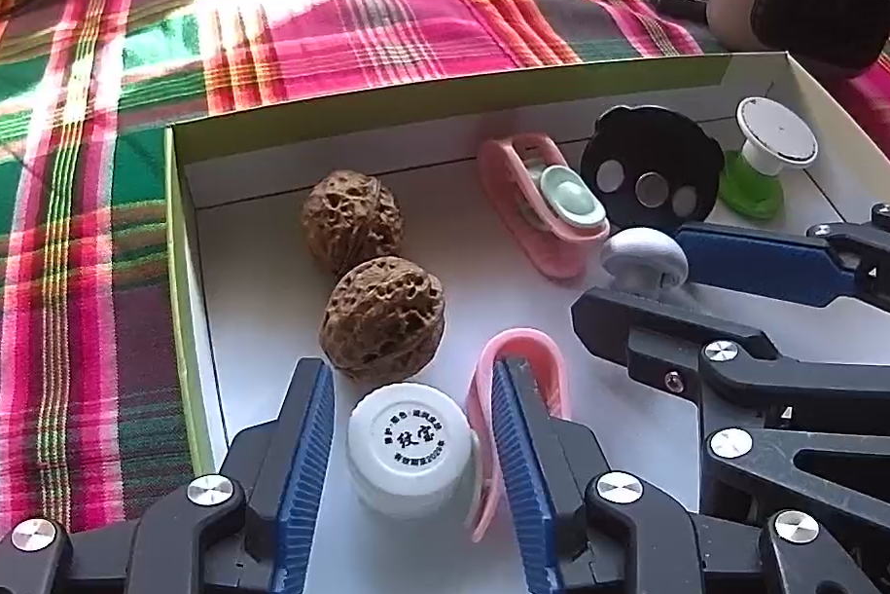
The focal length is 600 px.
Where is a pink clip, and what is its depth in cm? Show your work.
Position in the image: (515, 164)
Opposite edges: (498, 139), (586, 262)
Apparent size = √((586 - 498)² + (262 - 139)²) = 151 px
Physical size ≈ 4.5 cm
Distance = focal length · physical size / apparent size = 600 · 4.5 / 151 = 17.9 cm
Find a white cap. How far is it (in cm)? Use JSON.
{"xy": [411, 441], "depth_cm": 11.8}
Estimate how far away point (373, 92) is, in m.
0.167
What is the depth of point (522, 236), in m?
0.177
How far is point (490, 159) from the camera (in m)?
0.181
